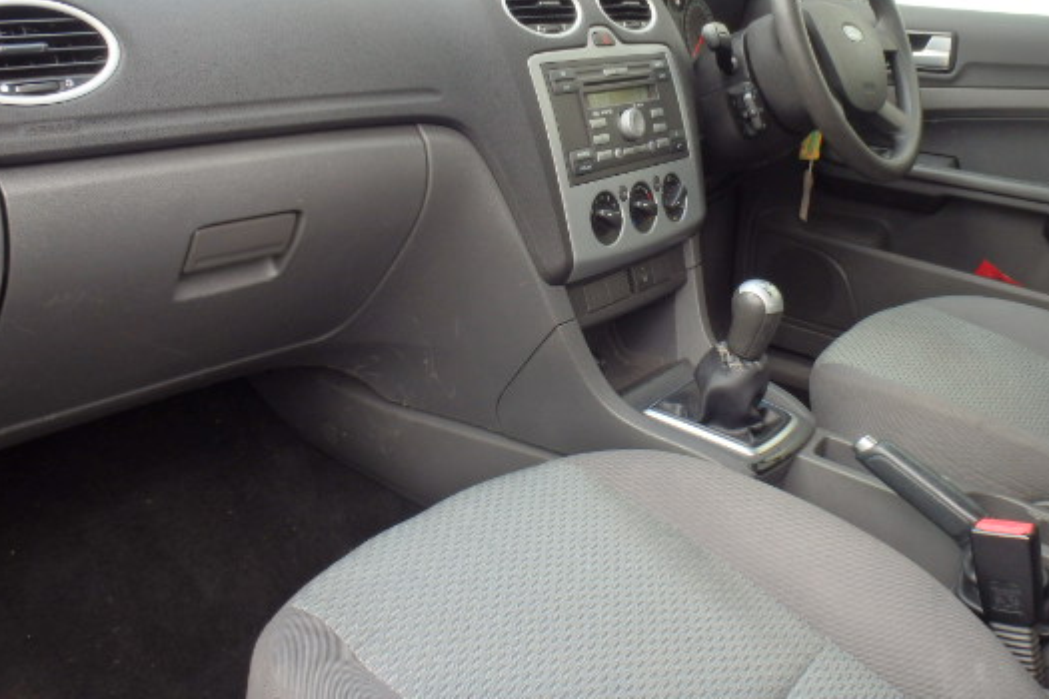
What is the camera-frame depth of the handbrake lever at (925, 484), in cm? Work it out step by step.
Edge pixels: (859, 438), (973, 528)
Actual size across the line of sight ≈ 11.8 cm
Apparent size = √((973 - 859)² + (528 - 438)²) = 145 px
Focal length ≈ 1030 px
Depth = focal length · actual size / apparent size = 1030 · 11.8 / 145 = 83.8 cm
